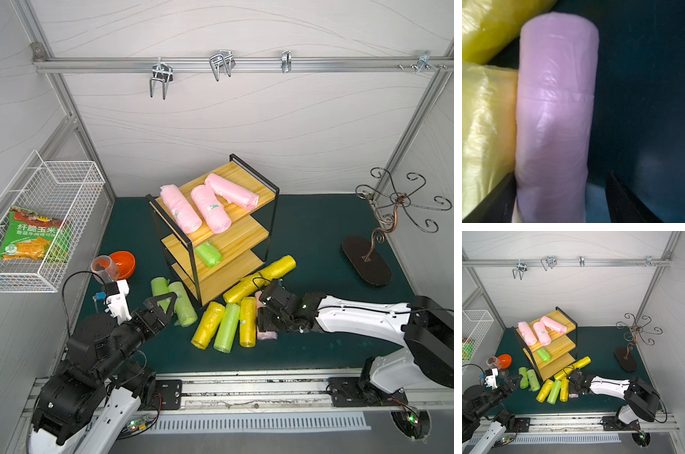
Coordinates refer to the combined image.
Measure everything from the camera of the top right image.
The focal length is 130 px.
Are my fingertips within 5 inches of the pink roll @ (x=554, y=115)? yes
